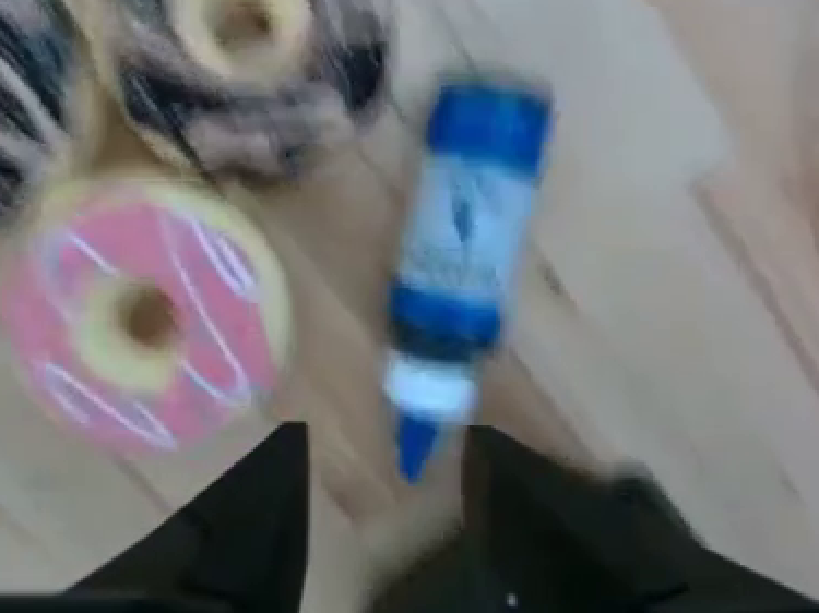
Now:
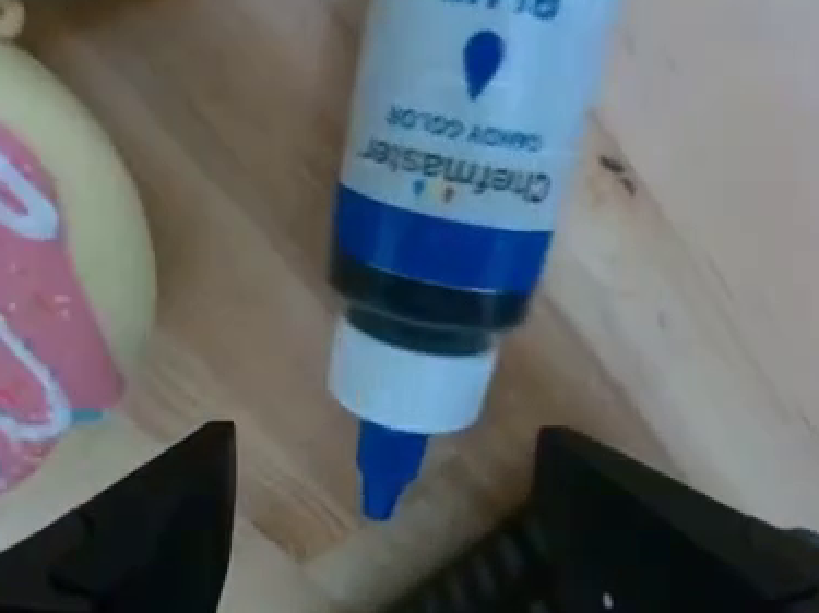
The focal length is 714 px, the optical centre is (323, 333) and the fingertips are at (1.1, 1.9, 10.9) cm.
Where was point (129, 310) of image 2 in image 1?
[282, 336]
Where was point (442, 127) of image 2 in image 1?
[443, 249]
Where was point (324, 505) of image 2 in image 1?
[372, 484]
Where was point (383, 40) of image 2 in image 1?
[416, 205]
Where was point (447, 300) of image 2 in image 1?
[446, 339]
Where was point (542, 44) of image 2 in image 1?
[490, 208]
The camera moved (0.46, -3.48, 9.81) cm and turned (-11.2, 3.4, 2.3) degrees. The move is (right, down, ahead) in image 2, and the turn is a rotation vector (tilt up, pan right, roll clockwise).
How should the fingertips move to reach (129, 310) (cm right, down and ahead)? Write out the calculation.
Same point in image 1: (282, 336)
Lens distortion: small
Corrected for the turn = (282, 336) rotated by (11.2, -3.4, -2.3) degrees = (235, 197)
Parallax in y = 197 - 310 = -113 px
Pixels from centre = 197 - 333 = -136 px
Depth = (focal length · move down - pixels from centre · move ahead) / parallax = (714 · (-3.48) - (-136) · 9.81) / (-113) = (-2484.72 - (-1334.16)) / (-113) = -1150.56 / (-113) = 10.2 cm
Right of the camera = (x - centre x) · depth / focal length = (129 - 323) · 10.2 / 714 = -2.8 cm
Down from the camera = (y - centre y) · depth / focal length = (310 - 333) · 10.2 / 714 = -0.3 cm
Offset = (right, down, depth) - fingertips = (-2.8, -0.3, 10.2) - (1.1, 1.9, 10.9) = (-3.9, -2.2, -0.7) cm
Between the fingers? no
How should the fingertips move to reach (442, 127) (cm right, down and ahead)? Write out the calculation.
Same point in image 1: (443, 249)
Lens distortion: small
Corrected for the turn = (443, 249) rotated by (11.2, -3.4, -2.3) degrees = (398, 99)
Parallax in x = 398 - 442 = -44 px
Pixels from centre = 398 - 323 = 75 px
Depth = (focal length · move right - pixels from centre · move ahead) / parallax = (714 · 0.46 - 75 · 9.81) / (-44) = (328.44 - 735.75) / (-44) = -407.31 / (-44) = 9.3 cm
Right of the camera = (x - centre x) · depth / focal length = (442 - 323) · 9.3 / 714 = 1.6 cm
Down from the camera = (y - centre y) · depth / focal length = (127 - 333) · 9.3 / 714 = -2.7 cm
Offset = (right, down, depth) - fingertips = (1.6, -2.7, 9.3) - (1.1, 1.9, 10.9) = (0.5, -4.6, -1.6) cm
Between the fingers? no
